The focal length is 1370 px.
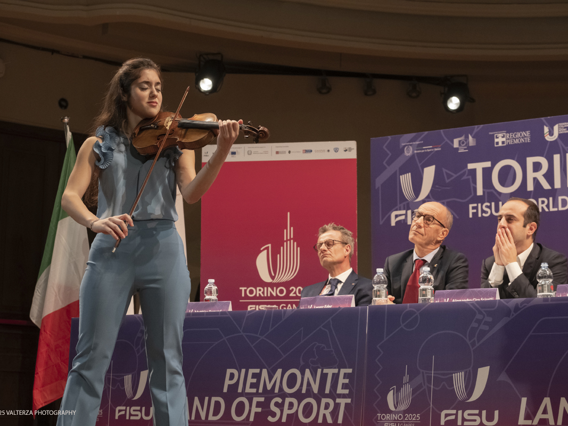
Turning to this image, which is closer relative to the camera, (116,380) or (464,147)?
(116,380)

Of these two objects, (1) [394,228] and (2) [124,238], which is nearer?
(2) [124,238]

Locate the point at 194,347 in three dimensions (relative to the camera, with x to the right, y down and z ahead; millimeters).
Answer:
(-378, 571, 5795)

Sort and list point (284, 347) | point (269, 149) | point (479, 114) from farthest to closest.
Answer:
point (479, 114)
point (269, 149)
point (284, 347)

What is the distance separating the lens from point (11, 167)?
1125 centimetres

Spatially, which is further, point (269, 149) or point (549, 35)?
point (549, 35)

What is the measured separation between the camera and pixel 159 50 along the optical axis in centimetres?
1217

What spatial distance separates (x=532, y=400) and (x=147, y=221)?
151 cm

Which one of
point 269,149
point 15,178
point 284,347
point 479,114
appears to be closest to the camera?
point 284,347

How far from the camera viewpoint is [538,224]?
6.70 metres

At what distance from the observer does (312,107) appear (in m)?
13.1

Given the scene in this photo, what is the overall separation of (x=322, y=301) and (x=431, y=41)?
6.59 meters

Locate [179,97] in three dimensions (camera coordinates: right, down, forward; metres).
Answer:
(-0.95, -1.06, 12.50)

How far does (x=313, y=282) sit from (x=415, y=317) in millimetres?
3666

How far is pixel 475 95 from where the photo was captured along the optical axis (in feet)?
45.5

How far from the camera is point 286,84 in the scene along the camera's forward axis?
1308cm

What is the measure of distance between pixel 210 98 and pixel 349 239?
4.74 m

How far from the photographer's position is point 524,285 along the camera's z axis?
6.14 meters

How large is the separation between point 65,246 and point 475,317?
17.2 ft

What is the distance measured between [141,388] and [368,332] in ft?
3.95

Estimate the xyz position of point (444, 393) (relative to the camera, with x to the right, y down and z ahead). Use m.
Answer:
(0.56, 0.63, 4.78)

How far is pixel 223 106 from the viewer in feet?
41.7

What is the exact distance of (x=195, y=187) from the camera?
3.84m
